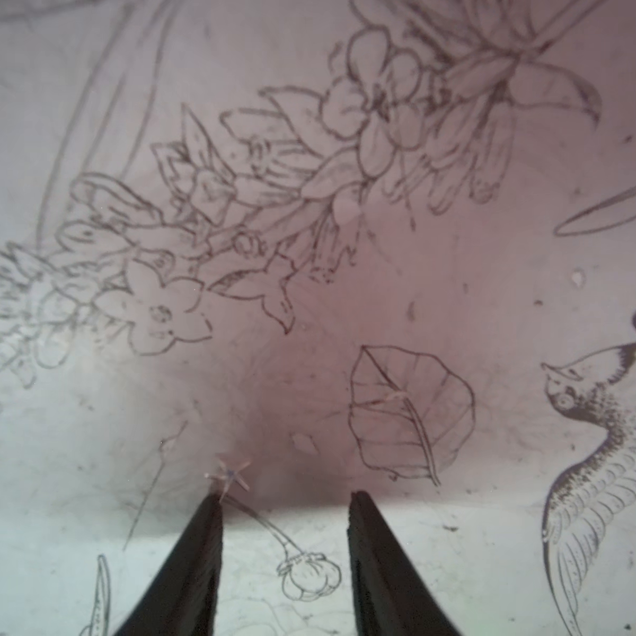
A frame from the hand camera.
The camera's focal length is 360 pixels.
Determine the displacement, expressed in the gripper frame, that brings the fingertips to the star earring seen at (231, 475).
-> left: 15 mm, up: 10 mm, forward: 3 mm
